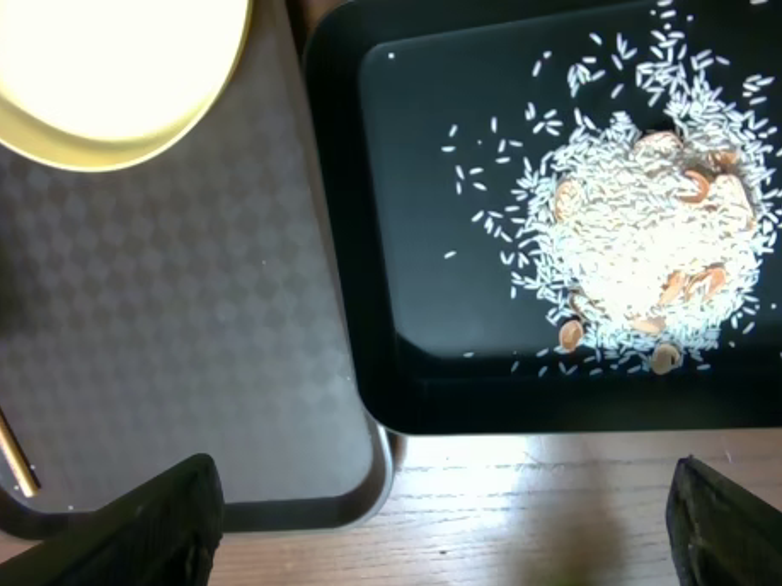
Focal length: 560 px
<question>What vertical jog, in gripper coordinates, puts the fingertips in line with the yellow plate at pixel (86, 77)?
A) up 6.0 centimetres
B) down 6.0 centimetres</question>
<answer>A</answer>
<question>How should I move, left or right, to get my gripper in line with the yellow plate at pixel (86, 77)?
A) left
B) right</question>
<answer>A</answer>
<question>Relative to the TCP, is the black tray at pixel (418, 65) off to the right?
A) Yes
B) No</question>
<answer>B</answer>
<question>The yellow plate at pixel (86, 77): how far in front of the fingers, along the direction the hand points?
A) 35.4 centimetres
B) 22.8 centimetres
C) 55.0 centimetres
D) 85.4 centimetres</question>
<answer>B</answer>
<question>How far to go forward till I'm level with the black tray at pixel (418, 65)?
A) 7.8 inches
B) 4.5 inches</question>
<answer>A</answer>
